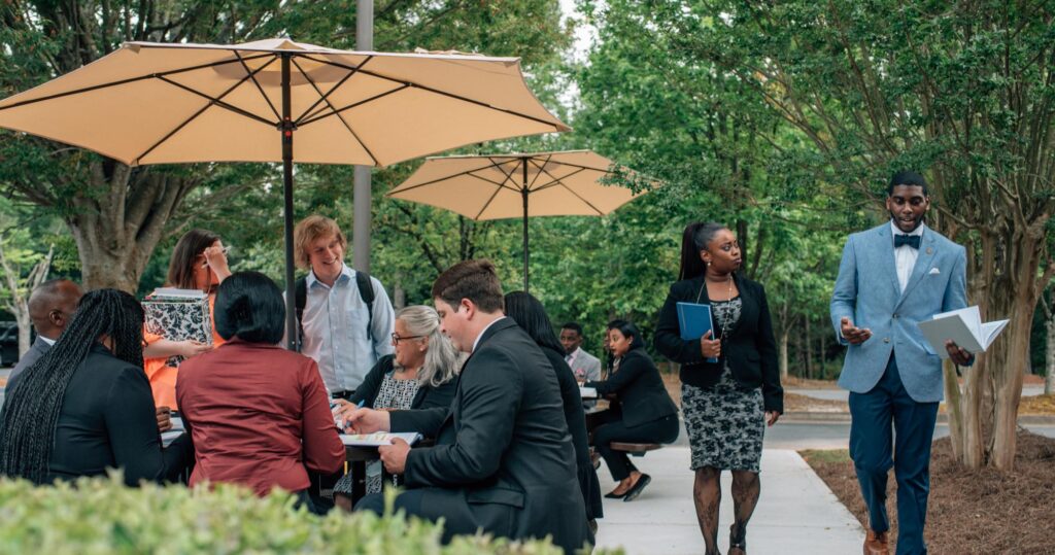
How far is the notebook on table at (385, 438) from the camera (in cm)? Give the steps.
Edges: (341, 441), (422, 437)
True size ≈ 35.0 cm
Apparent size = √((422 − 341)² + (441 − 437)²) = 81 px
Focal length ≈ 1090 px
Distance from the camera = focal length × true size / apparent size = 1090 × 35.0 / 81 = 471.0 cm
